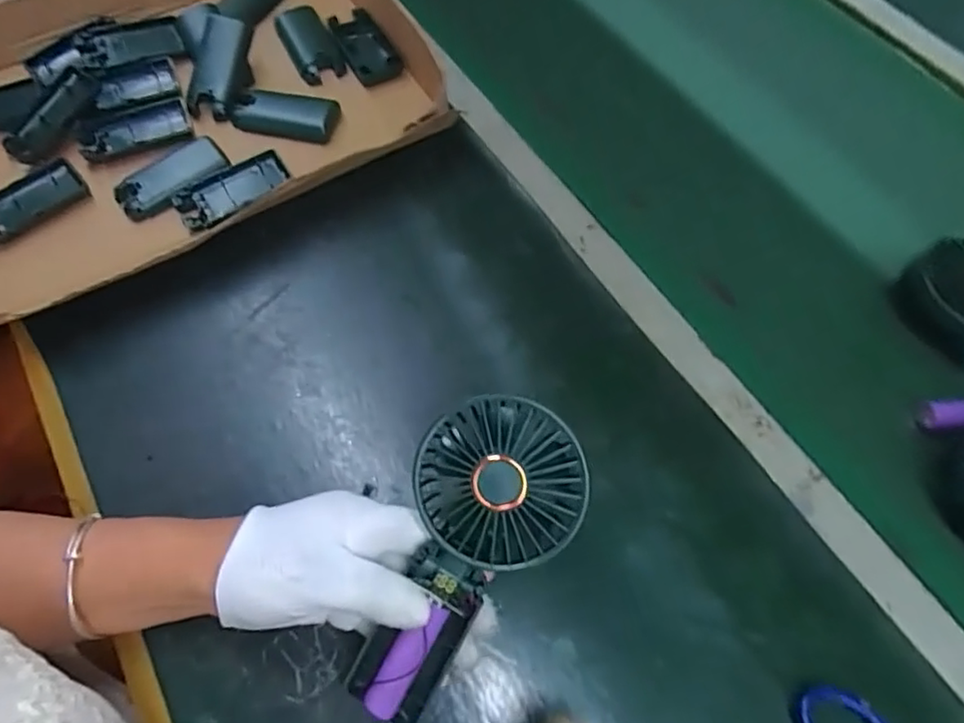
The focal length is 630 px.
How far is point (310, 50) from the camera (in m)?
0.592
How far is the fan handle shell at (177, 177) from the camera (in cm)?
52.9
